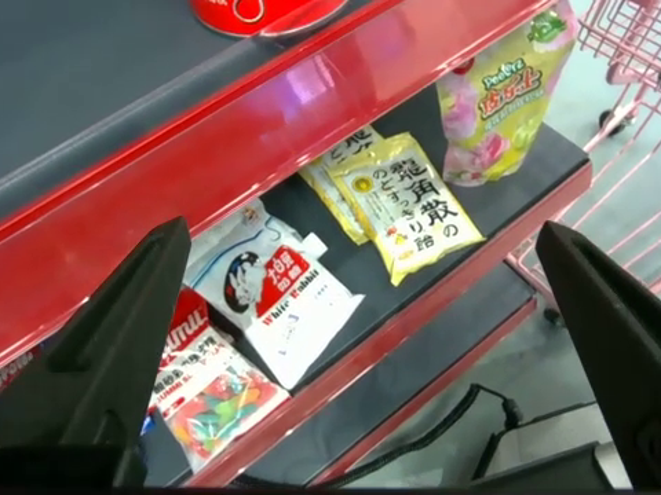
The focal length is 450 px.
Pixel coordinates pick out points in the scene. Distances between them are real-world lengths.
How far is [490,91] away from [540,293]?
0.618 meters

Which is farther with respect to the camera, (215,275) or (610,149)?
(610,149)

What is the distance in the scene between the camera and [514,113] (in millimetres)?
548

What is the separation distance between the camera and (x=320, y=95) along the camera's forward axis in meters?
0.175

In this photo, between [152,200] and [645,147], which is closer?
[152,200]

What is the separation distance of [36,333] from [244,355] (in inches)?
15.25

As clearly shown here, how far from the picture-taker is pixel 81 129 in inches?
6.07

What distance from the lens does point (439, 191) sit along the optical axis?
595mm

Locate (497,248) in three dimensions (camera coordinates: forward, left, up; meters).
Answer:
(0.600, -0.222, -0.002)

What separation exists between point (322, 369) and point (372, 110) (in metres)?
0.389

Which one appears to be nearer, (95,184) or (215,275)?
(95,184)

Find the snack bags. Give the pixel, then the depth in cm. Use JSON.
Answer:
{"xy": [423, 205], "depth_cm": 58.5}

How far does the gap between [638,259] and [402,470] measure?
0.741 meters

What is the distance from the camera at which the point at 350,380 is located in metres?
0.541

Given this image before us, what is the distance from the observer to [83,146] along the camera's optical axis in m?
0.151

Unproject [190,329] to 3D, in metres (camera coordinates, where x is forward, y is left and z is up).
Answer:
(0.510, 0.157, -0.093)

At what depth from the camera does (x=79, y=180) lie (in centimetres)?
14.5

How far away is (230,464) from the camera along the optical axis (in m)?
0.501
